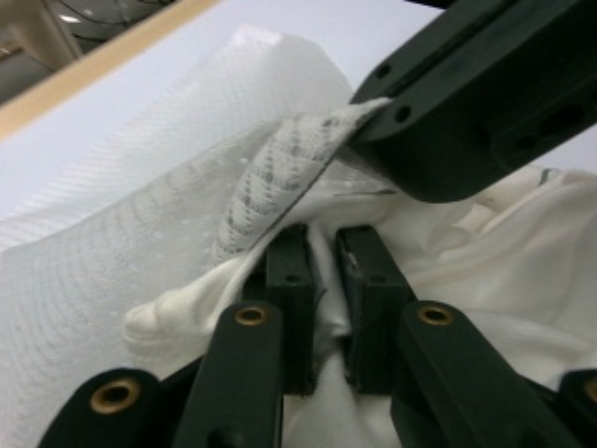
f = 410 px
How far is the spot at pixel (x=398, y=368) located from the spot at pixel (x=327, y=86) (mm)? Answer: 290
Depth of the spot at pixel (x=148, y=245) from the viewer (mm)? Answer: 247
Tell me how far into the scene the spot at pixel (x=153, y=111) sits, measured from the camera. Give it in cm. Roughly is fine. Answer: 33
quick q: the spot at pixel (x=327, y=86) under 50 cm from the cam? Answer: yep
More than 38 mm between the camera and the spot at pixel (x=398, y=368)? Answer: yep
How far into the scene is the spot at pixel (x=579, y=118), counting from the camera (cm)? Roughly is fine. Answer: 8
